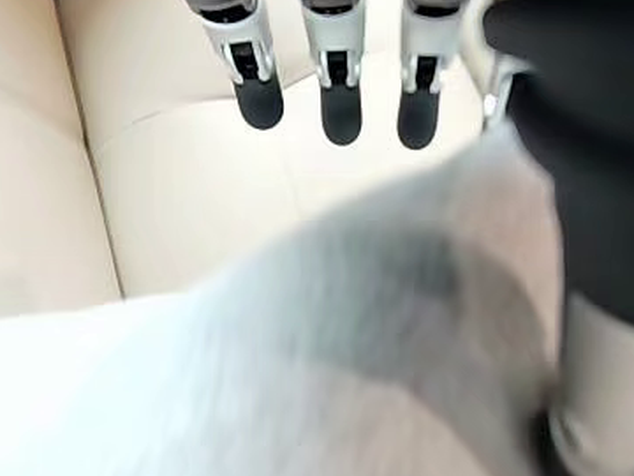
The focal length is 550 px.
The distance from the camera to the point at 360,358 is 10.9 centimetres.
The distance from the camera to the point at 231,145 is 47.0 centimetres.
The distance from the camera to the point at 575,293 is 7.4 centimetres.
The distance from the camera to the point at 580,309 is 7.3 centimetres.
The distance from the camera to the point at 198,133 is 47.6 centimetres.
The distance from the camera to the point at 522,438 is 9.5 centimetres.
